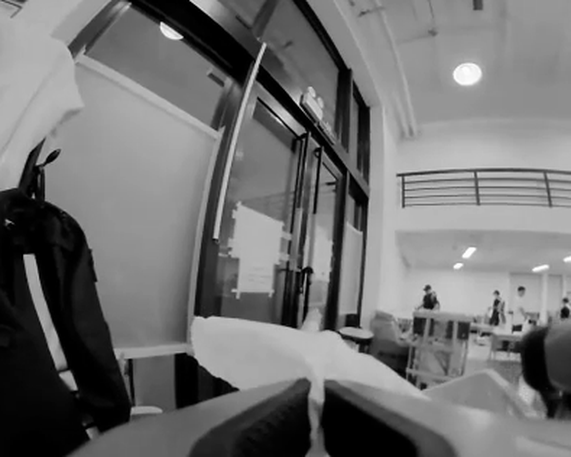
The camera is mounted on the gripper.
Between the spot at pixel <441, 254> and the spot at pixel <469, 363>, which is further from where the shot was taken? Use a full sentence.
From the camera's viewpoint, the farther of the spot at pixel <469, 363> and the spot at pixel <441, 254> is the spot at pixel <441, 254>.
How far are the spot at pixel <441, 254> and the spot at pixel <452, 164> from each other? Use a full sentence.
Between the spot at pixel <441, 254> and the spot at pixel <452, 164>, the distance is 2.2 meters.
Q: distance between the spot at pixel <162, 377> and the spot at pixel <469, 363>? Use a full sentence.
The spot at pixel <469, 363> lies at a distance from the spot at pixel <162, 377> of about 4.0 meters.
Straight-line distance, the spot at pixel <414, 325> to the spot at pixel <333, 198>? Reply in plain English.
Straight-line distance, the spot at pixel <414, 325> to the spot at pixel <333, 198>: 1.7 meters.
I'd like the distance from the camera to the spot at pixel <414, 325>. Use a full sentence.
From where the picture was taken, the spot at pixel <414, 325> is about 1.8 meters away.
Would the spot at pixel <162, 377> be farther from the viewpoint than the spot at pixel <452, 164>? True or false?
false
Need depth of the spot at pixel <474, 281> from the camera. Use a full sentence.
The depth of the spot at pixel <474, 281> is 4.1 meters.
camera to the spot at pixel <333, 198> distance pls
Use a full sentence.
The depth of the spot at pixel <333, 198> is 2.6 meters.
